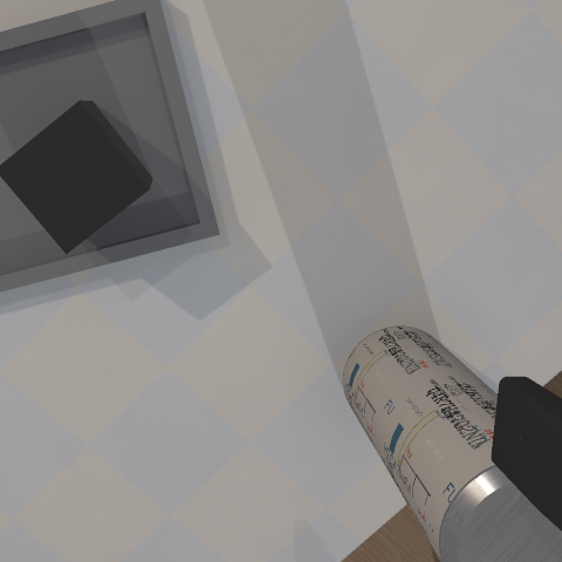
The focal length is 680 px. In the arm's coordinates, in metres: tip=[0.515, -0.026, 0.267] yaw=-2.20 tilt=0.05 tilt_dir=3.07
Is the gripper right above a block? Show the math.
Block: at (76, 175)
Where the gripper would land: (202, 239)
Offset right in the picture ≈ -0.051 m
Offset up in the picture ≈ 0.034 m
Picture right, in the arm's axes = (cos(yaw), sin(yaw)) = (cos(-2.20), sin(-2.20)) = (-0.589, -0.808)
Picture up, in the arm's axes = (-sin(yaw), cos(yaw)) = (0.808, -0.589)
Move = offset right × picture right + offset up × picture up = -0.051 × (-0.589, -0.808) + 0.034 × (0.808, -0.589) = (0.058, 0.021) m
New position = tip + move = (0.515, -0.026) + (0.058, 0.021) = (0.573, -0.005) m
Distance to move = √(0.058² + 0.021²) = 0.062 m
Lined up (within 0.02 m)? 0.062 ≥ 0.02, so no
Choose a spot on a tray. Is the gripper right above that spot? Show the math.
Tray: at (15, 98)
Where the gripper would land: (202, 239)
Offset right in the picture ≈ -0.082 m
Offset up in the picture ≈ 0.063 m
Picture right, in the arm's axes = (cos(yaw), sin(yaw)) = (cos(-2.20), sin(-2.20)) = (-0.589, -0.808)
Picture up, in the arm's axes = (-sin(yaw), cos(yaw)) = (0.808, -0.589)
Move = offset right × picture right + offset up × picture up = -0.082 × (-0.589, -0.808) + 0.063 × (0.808, -0.589) = (0.099, 0.029) m
New position = tip + move = (0.515, -0.026) + (0.099, 0.029) = (0.614, 0.003) m
Distance to move = √(0.099² + 0.029²) = 0.103 m
Lined up (within 0.02 m)? 0.103 ≥ 0.02, so no
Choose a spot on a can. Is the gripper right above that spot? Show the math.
Can: at (445, 451)
Where the gripper would land: (202, 239)
Offset right in the picture ≈ 0.076 m
Offset up in the picture ≈ -0.050 m
Picture right, in the arm's axes = (cos(yaw), sin(yaw)) = (cos(-2.20), sin(-2.20)) = (-0.589, -0.808)
Picture up, in the arm's axes = (-sin(yaw), cos(yaw)) = (0.808, -0.589)
Move = offset right × picture right + offset up × picture up = 0.076 × (-0.589, -0.808) + (-0.050) × (0.808, -0.589) = (-0.085, -0.032) m
New position = tip + move = (0.515, -0.026) + (-0.085, -0.032) = (0.430, -0.058) m
Distance to move = √((-0.085)² + (-0.032)²) = 0.091 m
Lined up (within 0.02 m)? 0.091 ≥ 0.02, so no
